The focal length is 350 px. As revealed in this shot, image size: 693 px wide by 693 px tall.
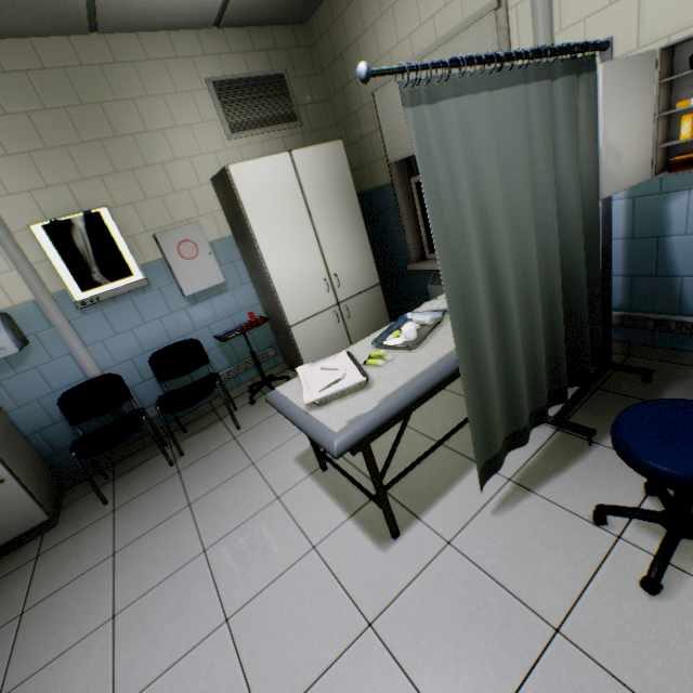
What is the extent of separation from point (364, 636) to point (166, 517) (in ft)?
5.46

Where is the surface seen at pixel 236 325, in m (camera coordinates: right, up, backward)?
(-1.18, 0.23, -3.72)

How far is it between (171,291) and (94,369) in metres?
0.95

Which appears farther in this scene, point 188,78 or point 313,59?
point 313,59

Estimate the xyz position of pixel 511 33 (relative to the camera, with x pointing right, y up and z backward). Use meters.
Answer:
(1.06, 2.02, -2.23)

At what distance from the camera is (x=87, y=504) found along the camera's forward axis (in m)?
2.84

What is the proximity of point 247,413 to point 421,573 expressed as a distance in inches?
91.3

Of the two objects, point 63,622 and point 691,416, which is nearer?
point 691,416

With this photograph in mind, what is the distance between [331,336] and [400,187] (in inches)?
66.1

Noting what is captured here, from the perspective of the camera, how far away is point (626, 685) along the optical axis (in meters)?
1.09

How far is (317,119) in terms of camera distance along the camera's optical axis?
382 cm

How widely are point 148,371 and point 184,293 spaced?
2.78ft

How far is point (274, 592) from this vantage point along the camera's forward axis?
170cm

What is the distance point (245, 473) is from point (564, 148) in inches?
109

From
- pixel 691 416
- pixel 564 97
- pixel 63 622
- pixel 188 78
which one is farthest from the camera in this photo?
pixel 188 78

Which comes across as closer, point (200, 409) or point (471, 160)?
point (471, 160)

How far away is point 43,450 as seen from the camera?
300 cm

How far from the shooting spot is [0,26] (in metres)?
2.34

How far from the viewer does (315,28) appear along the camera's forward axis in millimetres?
3512

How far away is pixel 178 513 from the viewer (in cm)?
242

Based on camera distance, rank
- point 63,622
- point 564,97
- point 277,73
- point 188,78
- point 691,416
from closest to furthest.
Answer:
1. point 691,416
2. point 564,97
3. point 63,622
4. point 188,78
5. point 277,73

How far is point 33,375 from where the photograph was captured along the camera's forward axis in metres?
2.88

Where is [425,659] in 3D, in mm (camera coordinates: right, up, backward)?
(294, -1173, -1297)
